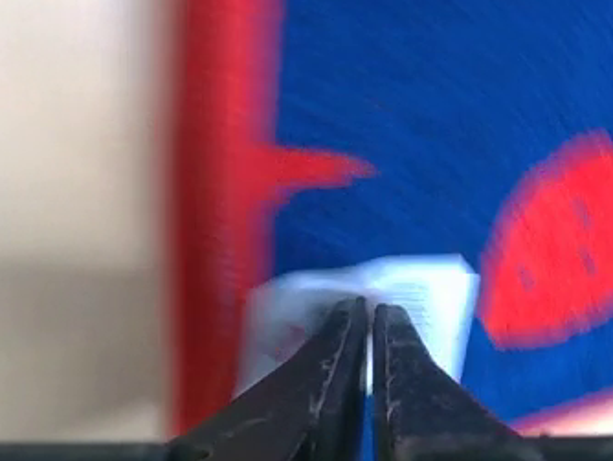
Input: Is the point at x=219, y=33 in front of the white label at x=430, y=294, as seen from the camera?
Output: Yes
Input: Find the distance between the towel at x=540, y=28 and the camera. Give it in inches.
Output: 5.7 inches
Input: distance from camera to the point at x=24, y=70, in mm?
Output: 110 millimetres
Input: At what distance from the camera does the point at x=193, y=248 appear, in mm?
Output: 134 millimetres
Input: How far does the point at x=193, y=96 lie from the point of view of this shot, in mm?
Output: 122 millimetres
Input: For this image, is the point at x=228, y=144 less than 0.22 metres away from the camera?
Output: Yes
